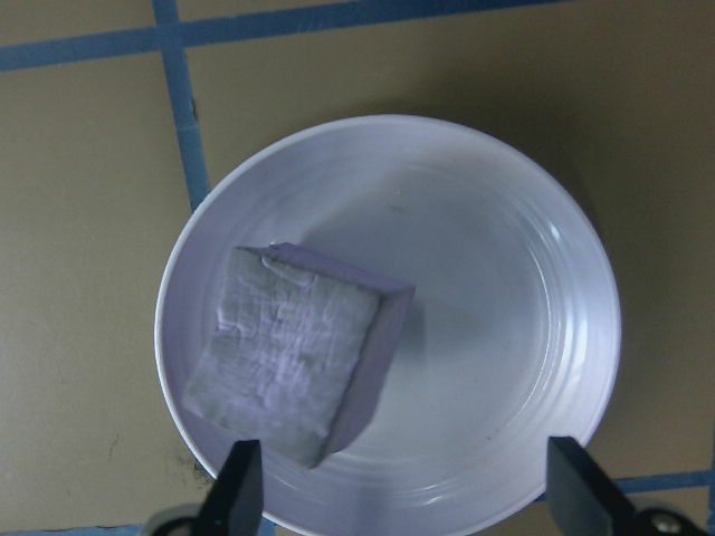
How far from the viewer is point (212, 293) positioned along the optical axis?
0.768ft

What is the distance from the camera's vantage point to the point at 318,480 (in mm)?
261

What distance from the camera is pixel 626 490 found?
0.27 metres

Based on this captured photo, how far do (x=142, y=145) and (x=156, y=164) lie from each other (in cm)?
1.0

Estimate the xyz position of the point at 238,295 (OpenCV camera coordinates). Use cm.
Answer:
(-4.6, 1.1, 19.0)

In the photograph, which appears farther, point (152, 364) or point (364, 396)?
point (152, 364)

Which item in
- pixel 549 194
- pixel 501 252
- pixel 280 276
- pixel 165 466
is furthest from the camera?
pixel 165 466

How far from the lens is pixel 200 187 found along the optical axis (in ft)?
0.77

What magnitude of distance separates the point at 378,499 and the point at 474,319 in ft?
0.34

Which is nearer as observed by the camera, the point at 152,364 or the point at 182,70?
the point at 182,70

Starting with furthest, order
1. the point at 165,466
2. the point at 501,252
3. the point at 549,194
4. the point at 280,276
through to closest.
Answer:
the point at 165,466 → the point at 501,252 → the point at 549,194 → the point at 280,276

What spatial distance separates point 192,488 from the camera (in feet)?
0.90

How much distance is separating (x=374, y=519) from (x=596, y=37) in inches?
9.62

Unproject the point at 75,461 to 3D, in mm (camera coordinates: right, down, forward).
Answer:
(-152, 104, 271)

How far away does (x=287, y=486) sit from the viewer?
0.25m

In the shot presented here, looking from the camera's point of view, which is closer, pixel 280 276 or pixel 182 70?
pixel 280 276

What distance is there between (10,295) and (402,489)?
21.5cm

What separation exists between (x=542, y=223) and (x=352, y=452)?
5.77 inches

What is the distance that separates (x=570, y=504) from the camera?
0.14 meters

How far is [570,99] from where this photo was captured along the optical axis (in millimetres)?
224

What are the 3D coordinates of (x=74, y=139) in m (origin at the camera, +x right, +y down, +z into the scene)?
(-0.129, -0.056, 0.230)

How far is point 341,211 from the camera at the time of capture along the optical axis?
233 mm

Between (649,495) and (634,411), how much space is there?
5.1 cm
